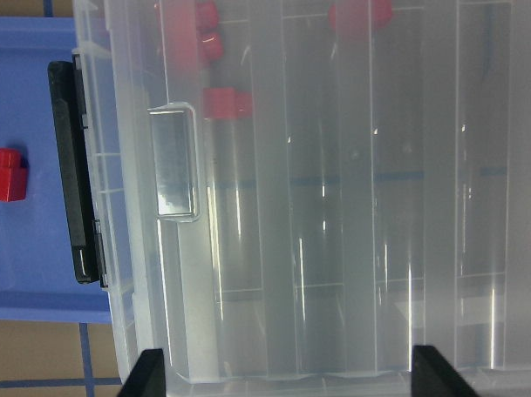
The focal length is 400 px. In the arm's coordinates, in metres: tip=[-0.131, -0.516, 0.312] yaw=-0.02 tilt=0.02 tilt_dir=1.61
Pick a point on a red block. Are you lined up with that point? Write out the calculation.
Red block: pixel (4, 178)
Where the gripper would land: (267, 235)
Offset right in the image ≈ -0.284 m
Offset up in the image ≈ 0.073 m
Image right, in the arm's axes = (cos(yaw), sin(yaw)) = (cos(-0.02), sin(-0.02)) = (1.000, -0.020)
Image up, in the arm's axes = (-sin(yaw), cos(yaw)) = (0.020, 1.000)
Move = offset right · image right + offset up · image up = -0.284 · (1.000, -0.020) + 0.073 · (0.020, 1.000) = (-0.283, 0.079) m
Target = tip + move = (-0.131, -0.516) + (-0.283, 0.079) = (-0.414, -0.437) m
Distance to move = √((-0.283)² + 0.079²) = 0.294 m
Lined up (within 0.02 m)? 0.294 ≥ 0.02, so no
